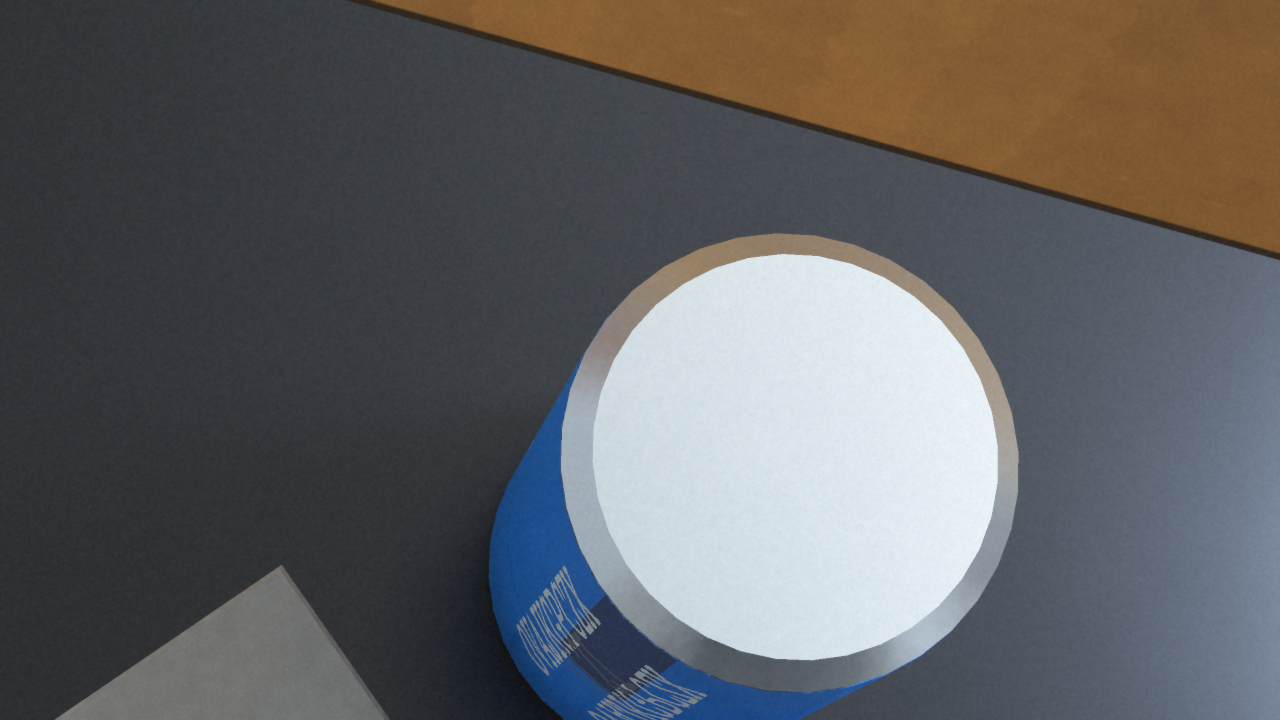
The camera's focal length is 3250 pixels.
- the spot at <1110, 223> z distance from camera: 60.0cm
- distance camera to the spot at <582, 419>: 45.6cm
- depth reading for the can near <755, 490>: 45.6cm
- estimated depth of the spot at <621, 544>: 45.2cm
- direct distance the can near <755, 490>–the spot at <512, 498>: 8.6cm
- camera depth of the spot at <299, 672>: 53.7cm
